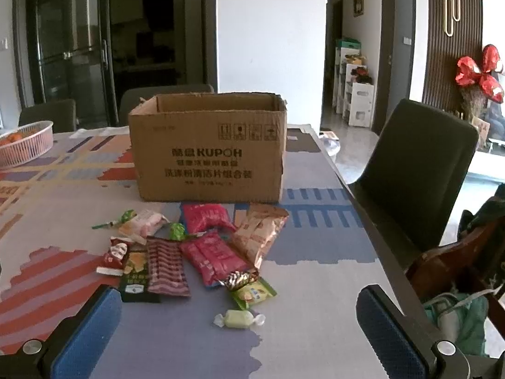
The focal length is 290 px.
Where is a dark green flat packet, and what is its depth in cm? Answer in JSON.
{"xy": [135, 276], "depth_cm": 30.0}
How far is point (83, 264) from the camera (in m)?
0.328
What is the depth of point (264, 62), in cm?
143.9
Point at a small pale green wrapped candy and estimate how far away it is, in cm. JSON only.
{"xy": [239, 319], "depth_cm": 25.4}
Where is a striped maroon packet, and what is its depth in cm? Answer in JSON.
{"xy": [166, 267], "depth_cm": 30.9}
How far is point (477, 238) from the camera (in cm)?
38.8
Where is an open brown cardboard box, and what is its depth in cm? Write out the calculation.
Pixel: (210, 150)
Edge pixels: (131, 147), (286, 147)
Size in pixels = 286 - 131 = 155 px
Real size: about 23.1 cm
Depth = focal length * real size / size in pixels = 290 * 23.1 / 155 = 43.2 cm
